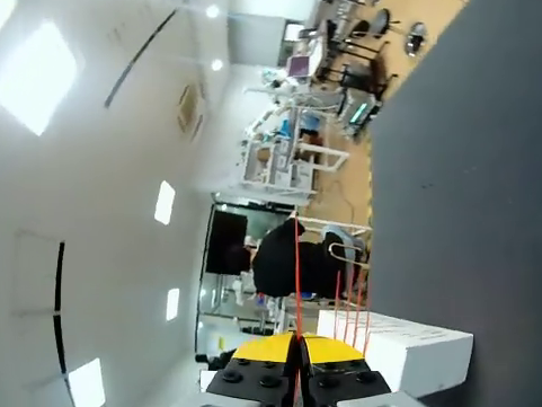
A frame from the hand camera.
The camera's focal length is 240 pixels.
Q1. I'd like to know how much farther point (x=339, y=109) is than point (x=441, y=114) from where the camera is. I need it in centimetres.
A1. Around 218cm

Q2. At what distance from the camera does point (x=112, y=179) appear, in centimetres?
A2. Around 212cm

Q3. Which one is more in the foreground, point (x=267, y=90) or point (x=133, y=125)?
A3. Point (x=133, y=125)

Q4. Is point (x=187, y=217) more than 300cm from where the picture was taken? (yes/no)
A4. Yes

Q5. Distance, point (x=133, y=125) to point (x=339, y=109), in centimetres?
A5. Around 236cm

